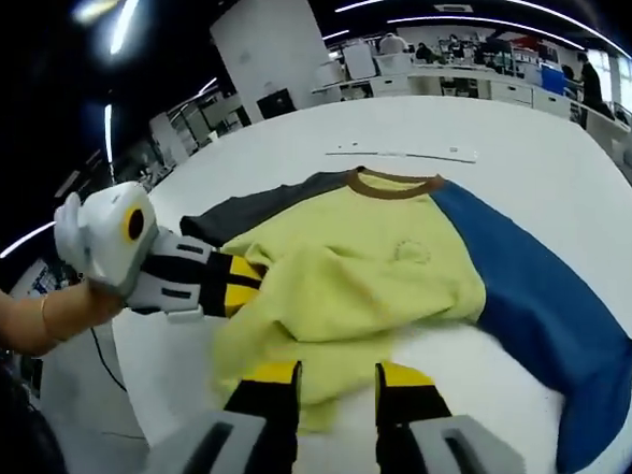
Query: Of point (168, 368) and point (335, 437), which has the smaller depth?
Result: Point (335, 437)
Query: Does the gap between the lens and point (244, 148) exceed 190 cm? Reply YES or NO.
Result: NO
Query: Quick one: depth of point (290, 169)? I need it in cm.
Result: Roughly 46.1 cm
